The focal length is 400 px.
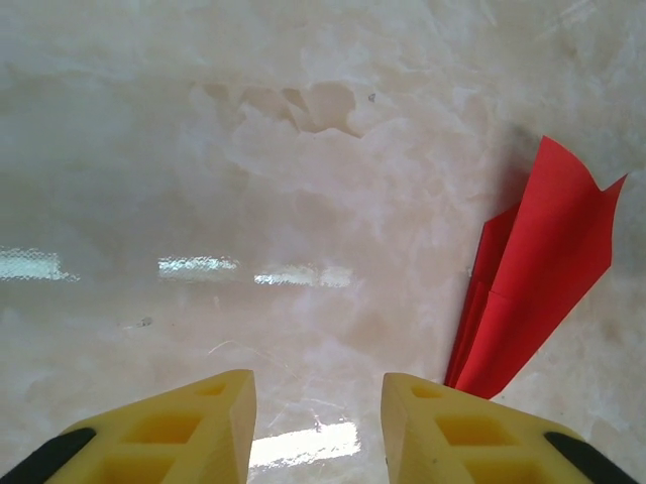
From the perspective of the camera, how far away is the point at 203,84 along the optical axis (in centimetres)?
17.1

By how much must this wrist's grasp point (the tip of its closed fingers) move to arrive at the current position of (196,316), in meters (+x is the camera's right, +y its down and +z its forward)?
(-0.052, -0.004, 0.074)

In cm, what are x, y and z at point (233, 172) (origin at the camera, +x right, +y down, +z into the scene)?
(-3.7, -3.2, 17.6)

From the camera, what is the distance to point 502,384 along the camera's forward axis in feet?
0.754

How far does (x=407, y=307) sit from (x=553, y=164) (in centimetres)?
12.6

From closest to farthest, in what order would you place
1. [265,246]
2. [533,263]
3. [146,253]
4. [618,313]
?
[146,253], [265,246], [533,263], [618,313]

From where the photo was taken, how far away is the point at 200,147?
0.170 meters

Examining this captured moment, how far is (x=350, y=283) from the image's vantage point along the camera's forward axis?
201 mm

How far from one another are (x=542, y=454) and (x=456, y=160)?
20.1cm

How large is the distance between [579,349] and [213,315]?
0.262m

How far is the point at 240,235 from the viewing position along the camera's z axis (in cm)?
17.7

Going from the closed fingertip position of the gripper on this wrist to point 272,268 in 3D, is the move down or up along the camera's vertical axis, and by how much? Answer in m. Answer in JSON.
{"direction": "up", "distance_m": 0.024}

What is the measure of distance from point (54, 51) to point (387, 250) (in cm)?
16.8

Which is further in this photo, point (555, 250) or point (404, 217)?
point (555, 250)

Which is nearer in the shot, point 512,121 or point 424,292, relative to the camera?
point 424,292

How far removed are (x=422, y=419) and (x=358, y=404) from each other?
14.4 centimetres

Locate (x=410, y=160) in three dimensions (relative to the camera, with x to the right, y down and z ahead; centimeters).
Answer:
(5.2, -4.7, 21.9)

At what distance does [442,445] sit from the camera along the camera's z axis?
0.060 m

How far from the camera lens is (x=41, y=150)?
0.145 m

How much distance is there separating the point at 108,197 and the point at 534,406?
278 mm

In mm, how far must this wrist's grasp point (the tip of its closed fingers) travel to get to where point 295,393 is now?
100

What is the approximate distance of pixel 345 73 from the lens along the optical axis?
20.3cm

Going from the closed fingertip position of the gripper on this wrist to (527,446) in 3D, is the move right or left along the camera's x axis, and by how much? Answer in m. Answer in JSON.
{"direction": "right", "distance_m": 0.031}

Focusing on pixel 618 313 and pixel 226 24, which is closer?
pixel 226 24

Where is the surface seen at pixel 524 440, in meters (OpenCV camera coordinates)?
(0.032, 0.030, 0.061)

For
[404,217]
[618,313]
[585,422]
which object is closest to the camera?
[404,217]

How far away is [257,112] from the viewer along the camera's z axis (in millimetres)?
182
